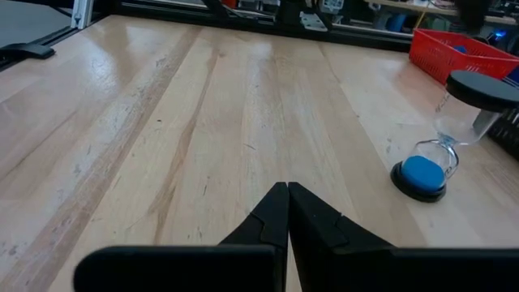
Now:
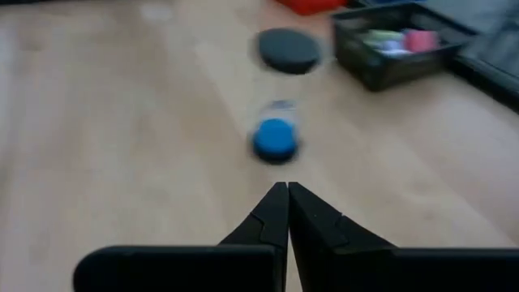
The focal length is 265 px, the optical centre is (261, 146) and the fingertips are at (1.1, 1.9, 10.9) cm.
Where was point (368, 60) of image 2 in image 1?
out of view
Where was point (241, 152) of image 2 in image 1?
[382, 180]
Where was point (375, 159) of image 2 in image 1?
out of view
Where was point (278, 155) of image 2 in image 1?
[423, 191]
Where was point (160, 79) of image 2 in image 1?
[311, 100]
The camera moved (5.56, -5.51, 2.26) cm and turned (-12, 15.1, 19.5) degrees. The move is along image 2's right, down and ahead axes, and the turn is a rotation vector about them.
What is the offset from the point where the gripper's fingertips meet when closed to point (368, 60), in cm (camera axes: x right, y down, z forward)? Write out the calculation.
Match in image 1: out of view, so can't triangulate
Depth by eye ≈ 28.7 cm
Right of the camera = (x - centre x) * depth / focal length = (368 - 261) * 28.7 / 265 = 11.6 cm
Down from the camera = (y - centre y) * depth / focal length = (60 - 146) * 28.7 / 265 = -9.3 cm
Offset = (right, down, depth) - fingertips = (11.6, -9.3, 28.7) - (1.1, 1.9, 10.9) = (10.5, -11.2, 17.8) cm
Between the fingers? no
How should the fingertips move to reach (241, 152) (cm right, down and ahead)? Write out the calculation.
Match in image 1: (382, 180)
Lens distortion: small
Without the rotation = (382, 180) rotated by (12, -15.1, -19.5) degrees = (302, 96)
Disparity in x = 302 - 241 = 61 px
Pixels from centre = 302 - 261 = 41 px
Depth = (focal length * move right - pixels from centre * move ahead) / disparity = (265 * 5.56 - 41 * 2.26) / 61 = (1473.4 - 92.66) / 61 = 1380.74 / 61 = 22.6 cm
Right of the camera = (x - centre x) * depth / focal length = (241 - 261) * 22.6 / 265 = -1.7 cm
Down from the camera = (y - centre y) * depth / focal length = (152 - 146) * 22.6 / 265 = 0.5 cm
Offset = (right, down, depth) - fingertips = (-1.7, 0.5, 22.6) - (1.1, 1.9, 10.9) = (-2.8, -1.4, 11.7) cm
Between the fingers? no
